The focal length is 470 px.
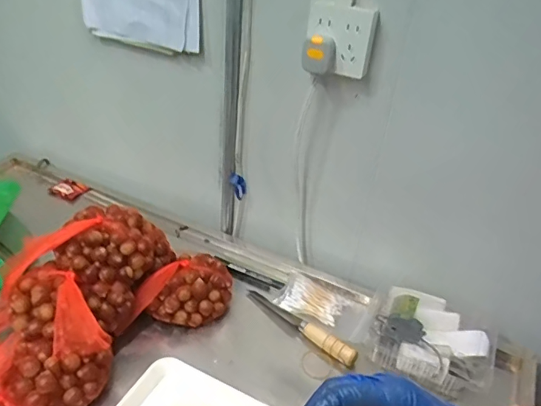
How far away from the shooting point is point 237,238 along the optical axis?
0.874 m

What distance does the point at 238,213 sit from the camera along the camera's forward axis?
852 mm

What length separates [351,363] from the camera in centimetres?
67.0

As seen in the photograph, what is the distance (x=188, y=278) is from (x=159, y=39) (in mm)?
368

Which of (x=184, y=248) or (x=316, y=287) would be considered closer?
(x=316, y=287)

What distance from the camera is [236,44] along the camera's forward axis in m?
0.679

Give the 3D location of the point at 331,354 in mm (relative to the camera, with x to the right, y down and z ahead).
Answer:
(88, 219, 682)

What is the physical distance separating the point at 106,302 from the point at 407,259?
45.7cm

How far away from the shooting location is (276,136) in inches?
29.10

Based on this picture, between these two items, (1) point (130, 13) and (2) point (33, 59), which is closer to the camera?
(1) point (130, 13)

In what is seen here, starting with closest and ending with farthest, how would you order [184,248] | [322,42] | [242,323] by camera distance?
[322,42]
[184,248]
[242,323]

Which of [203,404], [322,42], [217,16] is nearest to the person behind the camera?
[203,404]

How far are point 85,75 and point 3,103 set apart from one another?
0.748 ft

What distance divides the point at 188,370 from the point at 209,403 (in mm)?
48

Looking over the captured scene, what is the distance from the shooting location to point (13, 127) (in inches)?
39.69

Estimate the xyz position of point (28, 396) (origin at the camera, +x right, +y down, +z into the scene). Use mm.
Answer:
(-278, 222, 541)

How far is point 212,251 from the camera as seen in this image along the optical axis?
874mm

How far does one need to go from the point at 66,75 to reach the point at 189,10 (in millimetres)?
351

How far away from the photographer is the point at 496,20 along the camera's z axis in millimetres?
474

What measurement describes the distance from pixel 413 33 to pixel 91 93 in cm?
59.9

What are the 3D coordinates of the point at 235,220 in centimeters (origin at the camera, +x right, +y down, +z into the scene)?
(-6.4, 3.2, 86.1)

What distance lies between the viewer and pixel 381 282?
81.0cm

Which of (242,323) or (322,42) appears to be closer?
(322,42)
